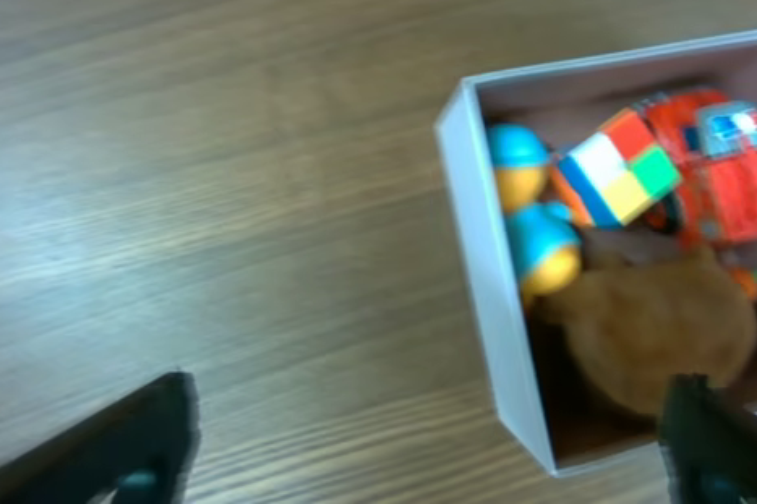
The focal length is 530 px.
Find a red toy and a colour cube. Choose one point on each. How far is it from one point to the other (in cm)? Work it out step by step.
Red toy: pixel (727, 206), depth ≈ 28.9 cm
Colour cube: pixel (615, 174), depth ≈ 29.8 cm
Gap in the image plane ≈ 6.2 cm
Depth gap = 29.8 − 28.9 = 0.9 cm
Straight-line distance = √(gap in the image plane² + depth gap²) = √(6.2² + 0.9²) = 6.3 cm
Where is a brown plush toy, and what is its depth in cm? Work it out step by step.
Position in the image: (658, 320)
Opposite edges: (582, 373), (730, 277)
Size in the image = √((730 − 582)² + (373 − 277)²) = 176 px
True size ≈ 9.7 cm
Distance = focal length × true size ÷ size in the image = 530 × 9.7 ÷ 176 = 29.2 cm
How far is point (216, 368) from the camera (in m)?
0.31
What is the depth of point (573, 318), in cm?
29.3
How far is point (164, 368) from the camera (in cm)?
30.4
